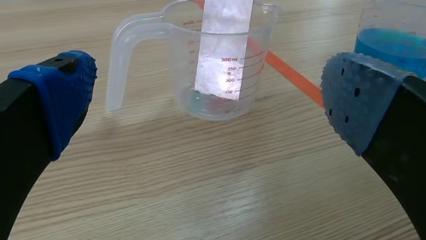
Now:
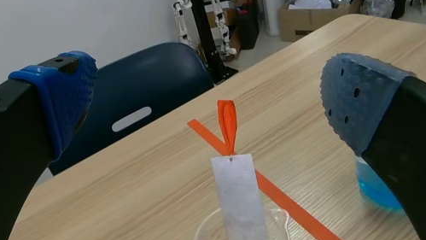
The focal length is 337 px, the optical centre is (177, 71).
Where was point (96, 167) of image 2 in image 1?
[74, 1]
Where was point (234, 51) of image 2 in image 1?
hidden
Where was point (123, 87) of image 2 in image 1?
out of view
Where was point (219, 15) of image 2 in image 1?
out of view
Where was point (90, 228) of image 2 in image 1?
[49, 32]
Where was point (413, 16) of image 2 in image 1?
hidden
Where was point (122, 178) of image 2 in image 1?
[99, 11]
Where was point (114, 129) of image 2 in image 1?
hidden
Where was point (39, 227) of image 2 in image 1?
out of view
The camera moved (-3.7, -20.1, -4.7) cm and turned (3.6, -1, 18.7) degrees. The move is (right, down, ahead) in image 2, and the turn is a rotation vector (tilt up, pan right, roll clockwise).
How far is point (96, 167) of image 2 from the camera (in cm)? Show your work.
Match in image 1: (74, 1)
Lens distortion: small
Corrected for the turn = (74, 1) rotated by (-3.6, 1, -18.7) degrees = (68, 58)
Shift in y = 58 - 167 = -109 px
Pixels from centre = 58 - 71 = -13 px
Depth = (focal length * move down - pixels from centre * move ahead) / shift = (337 * (-20.1) - (-13) * (-4.7)) / (-109) = (-6773.7 - 61.1) / (-109) = -6834.8 / (-109) = 62.7 cm
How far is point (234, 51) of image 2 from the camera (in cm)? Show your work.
Match in image 1: hidden, so can't triangulate
Depth by eye ~ 224.3 cm
